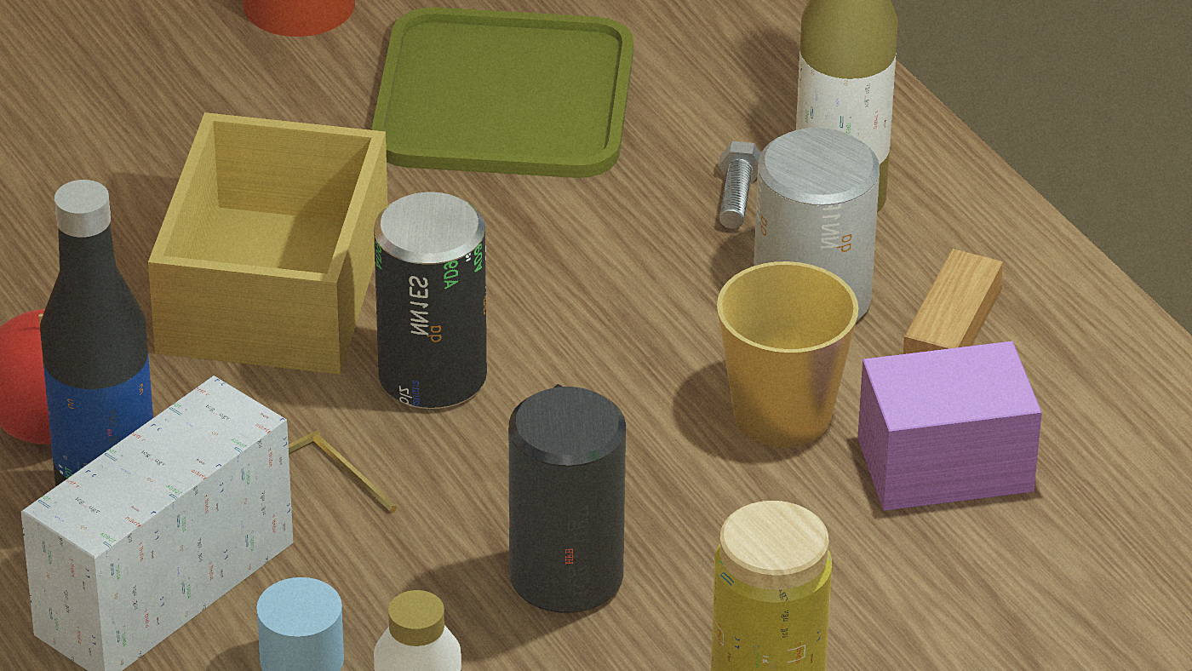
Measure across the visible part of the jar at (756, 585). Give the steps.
True size ≈ 6.4 cm
Endpoints: (713, 584), (830, 588)
Apparent size = √((830 − 713)² + (588 − 584)²) = 117 px
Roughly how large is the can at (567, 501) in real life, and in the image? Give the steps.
True size ≈ 13.3 cm
Endpoints: (567, 387), (567, 612)
Apparent size = 612 − 387 = 225 px
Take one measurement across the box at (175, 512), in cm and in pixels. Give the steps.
True size ≈ 17.9 cm
Endpoints: (32, 619), (287, 430)
Apparent size = √((287 − 32)² + (619 − 430)²) = 317 px
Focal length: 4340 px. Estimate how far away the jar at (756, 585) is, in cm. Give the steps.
Depth = focal length × true size / apparent size = 4340 × 6.4 / 117 = 237.4 cm
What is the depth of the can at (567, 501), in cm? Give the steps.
Depth = focal length × true size / apparent size = 4340 × 13.3 / 225 = 256.5 cm
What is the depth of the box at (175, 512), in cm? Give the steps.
Depth = focal length × true size / apparent size = 4340 × 17.9 / 317 = 245.1 cm
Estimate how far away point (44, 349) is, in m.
2.464
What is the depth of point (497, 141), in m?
2.820
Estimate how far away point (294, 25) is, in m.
2.905
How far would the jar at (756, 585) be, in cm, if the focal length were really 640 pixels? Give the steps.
Depth = focal length × true size / apparent size = 640 × 6.4 / 117 = 35.0 cm
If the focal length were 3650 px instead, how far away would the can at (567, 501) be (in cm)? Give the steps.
Depth = focal length × true size / apparent size = 3650 × 13.3 / 225 = 215.8 cm
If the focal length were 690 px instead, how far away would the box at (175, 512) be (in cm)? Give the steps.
Depth = focal length × true size / apparent size = 690 × 17.9 / 317 = 39.0 cm
